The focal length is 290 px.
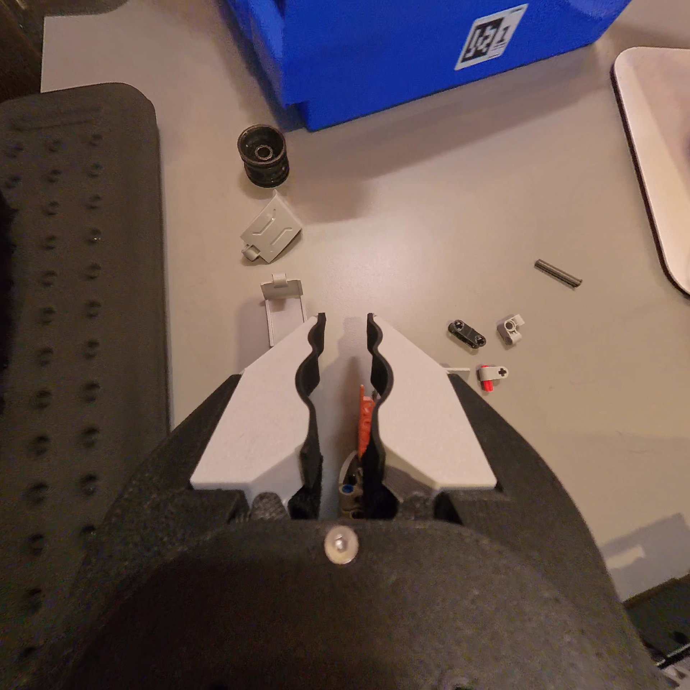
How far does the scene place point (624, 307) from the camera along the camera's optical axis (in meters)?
0.198

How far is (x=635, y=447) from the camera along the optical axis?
178 mm

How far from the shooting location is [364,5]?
14.3 cm

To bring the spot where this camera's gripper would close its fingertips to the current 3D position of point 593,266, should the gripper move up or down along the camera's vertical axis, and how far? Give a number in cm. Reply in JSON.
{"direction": "up", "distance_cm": 4.1}

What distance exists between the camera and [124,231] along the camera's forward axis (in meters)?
0.169

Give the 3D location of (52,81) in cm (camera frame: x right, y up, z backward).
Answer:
(-20.9, 18.8, -20.7)

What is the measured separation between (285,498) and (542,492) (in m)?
0.058

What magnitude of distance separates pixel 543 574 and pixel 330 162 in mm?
238

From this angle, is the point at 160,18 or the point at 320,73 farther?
the point at 160,18

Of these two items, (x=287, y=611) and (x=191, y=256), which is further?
(x=191, y=256)

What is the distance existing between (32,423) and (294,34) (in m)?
0.231

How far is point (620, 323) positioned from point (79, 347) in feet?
1.075

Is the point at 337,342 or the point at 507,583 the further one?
the point at 337,342

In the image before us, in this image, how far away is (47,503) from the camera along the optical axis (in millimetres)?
136

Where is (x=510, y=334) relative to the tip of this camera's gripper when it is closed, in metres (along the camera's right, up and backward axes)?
(0.104, -0.008, -0.030)

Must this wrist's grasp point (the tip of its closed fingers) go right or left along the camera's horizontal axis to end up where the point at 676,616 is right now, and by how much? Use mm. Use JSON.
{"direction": "right", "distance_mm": 156}

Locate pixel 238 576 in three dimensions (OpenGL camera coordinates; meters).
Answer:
(-0.017, -0.036, -0.046)

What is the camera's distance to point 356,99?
197 mm

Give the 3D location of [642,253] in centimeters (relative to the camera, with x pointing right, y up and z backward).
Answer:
(21.3, 6.6, -20.7)

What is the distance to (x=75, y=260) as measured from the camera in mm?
161

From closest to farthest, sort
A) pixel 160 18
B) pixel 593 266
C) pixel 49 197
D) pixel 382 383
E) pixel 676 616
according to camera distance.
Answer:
1. pixel 382 383
2. pixel 676 616
3. pixel 49 197
4. pixel 593 266
5. pixel 160 18

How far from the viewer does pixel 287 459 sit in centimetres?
6.8

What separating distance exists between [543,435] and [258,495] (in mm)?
182

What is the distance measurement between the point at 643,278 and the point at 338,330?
21.8 cm

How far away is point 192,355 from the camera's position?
0.571 ft

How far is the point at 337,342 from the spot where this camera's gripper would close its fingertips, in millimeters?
32

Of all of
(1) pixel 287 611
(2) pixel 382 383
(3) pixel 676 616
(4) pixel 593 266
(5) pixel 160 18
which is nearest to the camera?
(1) pixel 287 611
